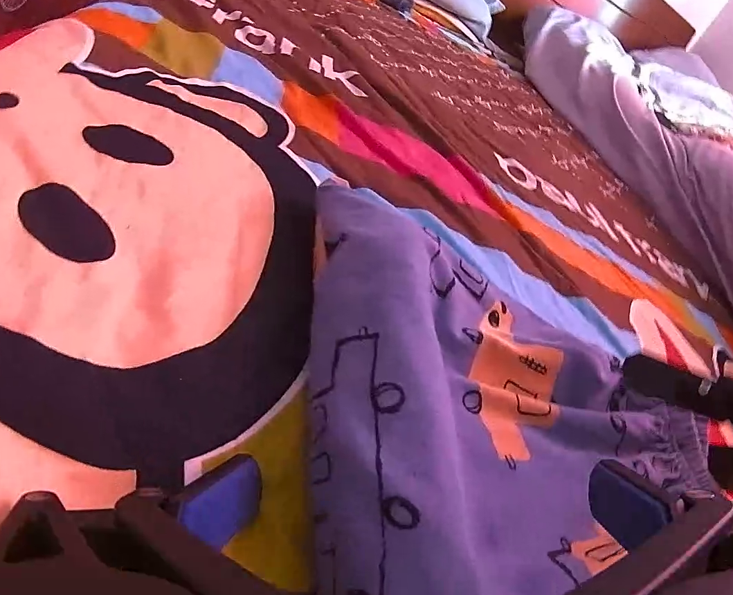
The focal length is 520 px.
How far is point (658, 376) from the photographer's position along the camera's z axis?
20.6 cm

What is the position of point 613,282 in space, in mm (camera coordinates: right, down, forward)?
(237, -17, 454)

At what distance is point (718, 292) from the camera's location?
65.6 cm

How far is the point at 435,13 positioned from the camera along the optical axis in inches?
49.09

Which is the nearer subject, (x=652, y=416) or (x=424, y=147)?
(x=652, y=416)

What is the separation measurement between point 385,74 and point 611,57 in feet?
3.05

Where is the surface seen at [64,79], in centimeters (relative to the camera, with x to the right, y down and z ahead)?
(-16.7, -12.0, 22.6)

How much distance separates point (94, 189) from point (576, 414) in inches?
8.86

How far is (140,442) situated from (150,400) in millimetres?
15

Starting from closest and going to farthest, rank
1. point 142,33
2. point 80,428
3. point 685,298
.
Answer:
point 80,428 < point 142,33 < point 685,298

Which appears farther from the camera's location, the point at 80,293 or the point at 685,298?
the point at 685,298

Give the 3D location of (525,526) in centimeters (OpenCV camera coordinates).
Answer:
(5.5, 8.1, 16.1)

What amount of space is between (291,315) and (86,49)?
0.774 feet

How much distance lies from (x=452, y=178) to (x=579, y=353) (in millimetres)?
248

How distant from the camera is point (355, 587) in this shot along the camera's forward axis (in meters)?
0.12

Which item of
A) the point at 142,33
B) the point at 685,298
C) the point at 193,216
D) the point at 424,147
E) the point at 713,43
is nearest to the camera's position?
the point at 193,216

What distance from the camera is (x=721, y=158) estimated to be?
0.70 m

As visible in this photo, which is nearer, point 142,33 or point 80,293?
point 80,293

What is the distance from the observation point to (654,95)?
1168 millimetres

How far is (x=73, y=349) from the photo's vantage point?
0.14m

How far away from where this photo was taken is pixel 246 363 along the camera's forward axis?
17.3cm

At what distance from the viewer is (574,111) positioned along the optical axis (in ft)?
3.27
